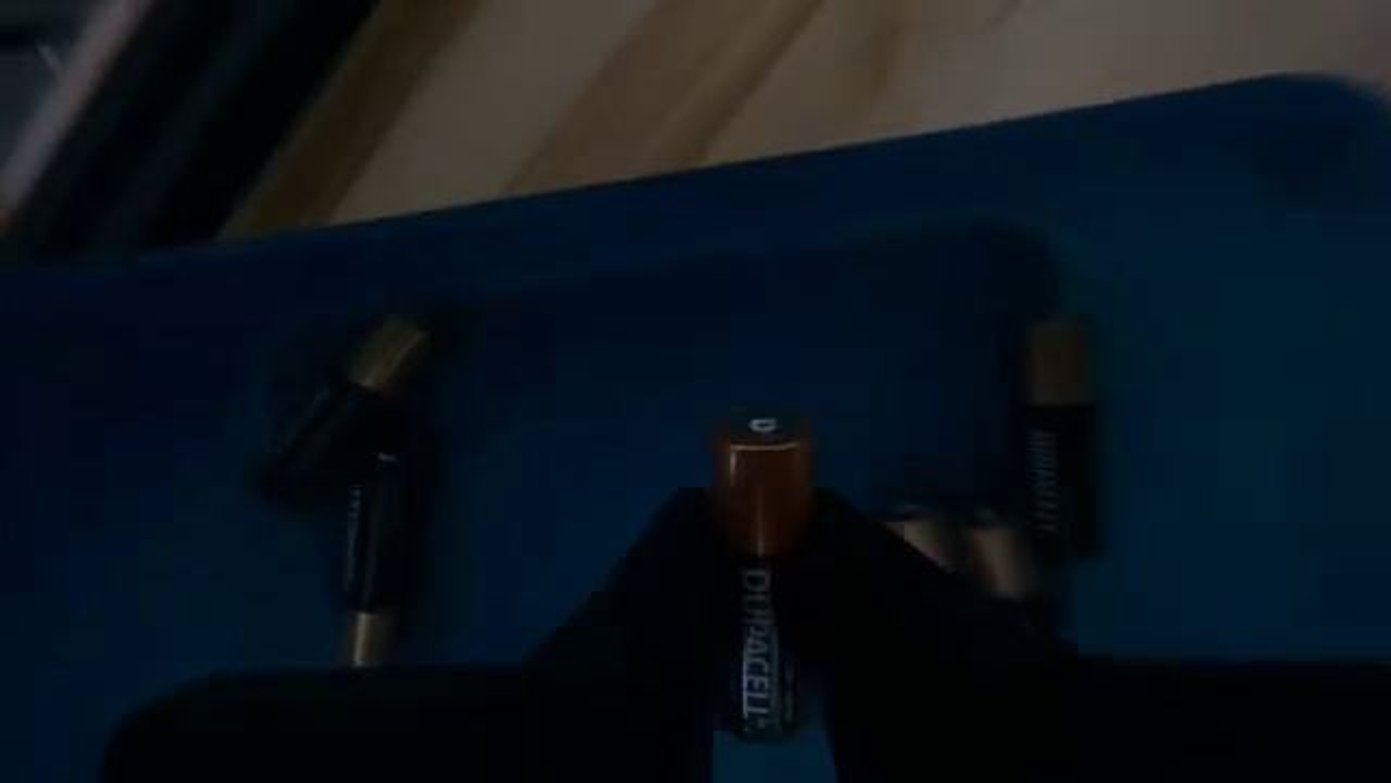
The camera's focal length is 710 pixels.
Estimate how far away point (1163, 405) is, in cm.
14.4
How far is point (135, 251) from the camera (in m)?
0.14
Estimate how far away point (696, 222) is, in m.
0.14
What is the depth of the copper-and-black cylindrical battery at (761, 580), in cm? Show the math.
True size ≈ 4.2 cm
Edges: (761, 414), (761, 740)
Size in the image = 740 − 414 = 326 px
Depth = focal length × true size ÷ size in the image = 710 × 4.2 ÷ 326 = 9.1 cm
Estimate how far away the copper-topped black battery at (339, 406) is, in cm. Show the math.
True size ≈ 1.5 cm
Edges: (318, 390), (377, 434)
Size in the image = √((377 − 318)² + (434 − 390)²) = 74 px
Depth = focal length × true size ÷ size in the image = 710 × 1.5 ÷ 74 = 14.4 cm
